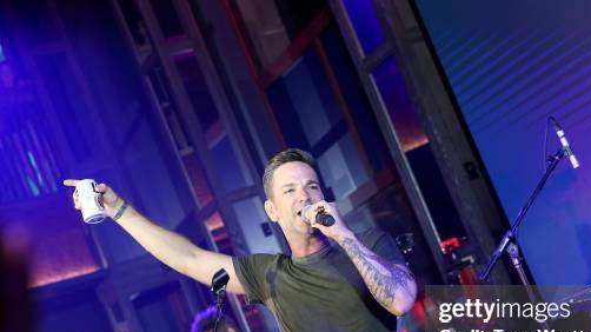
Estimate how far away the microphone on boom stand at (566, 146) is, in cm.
417.8
